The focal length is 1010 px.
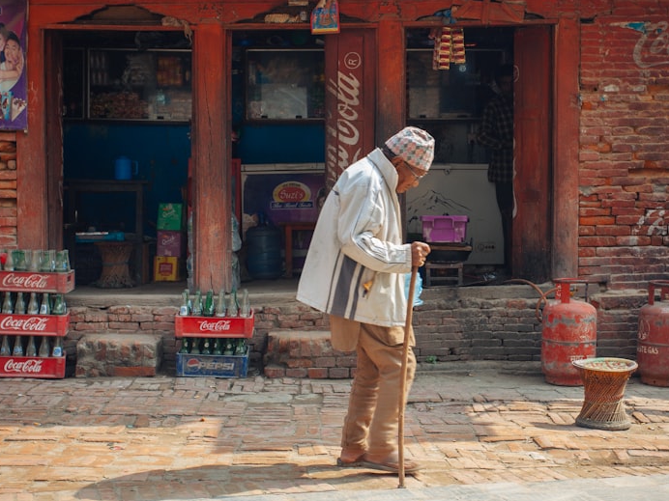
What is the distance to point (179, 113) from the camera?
12.0 meters

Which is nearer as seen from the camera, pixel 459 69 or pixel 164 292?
pixel 164 292

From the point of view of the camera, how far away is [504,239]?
11.7 metres

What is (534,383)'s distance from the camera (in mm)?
8785

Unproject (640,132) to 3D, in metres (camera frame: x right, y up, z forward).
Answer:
(2.81, 1.08, 9.20)

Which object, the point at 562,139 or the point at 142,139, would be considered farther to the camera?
the point at 142,139

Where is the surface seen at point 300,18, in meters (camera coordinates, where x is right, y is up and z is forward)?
(-0.31, 2.09, 9.11)

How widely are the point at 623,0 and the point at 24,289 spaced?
5938 mm

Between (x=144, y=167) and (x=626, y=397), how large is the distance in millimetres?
6542

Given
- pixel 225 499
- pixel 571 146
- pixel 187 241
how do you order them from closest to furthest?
pixel 225 499 < pixel 571 146 < pixel 187 241

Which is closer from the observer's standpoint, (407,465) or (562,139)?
(407,465)

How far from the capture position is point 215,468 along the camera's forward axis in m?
6.18

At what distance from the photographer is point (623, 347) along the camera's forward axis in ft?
30.6

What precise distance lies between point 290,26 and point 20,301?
340cm

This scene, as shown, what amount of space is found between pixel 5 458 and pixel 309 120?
633 centimetres

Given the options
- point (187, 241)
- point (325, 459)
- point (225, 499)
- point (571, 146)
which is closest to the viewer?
point (225, 499)

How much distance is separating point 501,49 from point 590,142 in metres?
2.77

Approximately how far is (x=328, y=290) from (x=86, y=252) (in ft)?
20.5

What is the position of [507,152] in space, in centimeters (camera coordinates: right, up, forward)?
(189, 108, 1106)

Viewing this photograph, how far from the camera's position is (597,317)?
930 centimetres

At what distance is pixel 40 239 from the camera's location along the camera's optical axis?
364 inches

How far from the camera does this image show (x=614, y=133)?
920 centimetres

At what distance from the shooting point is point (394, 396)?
5905 millimetres
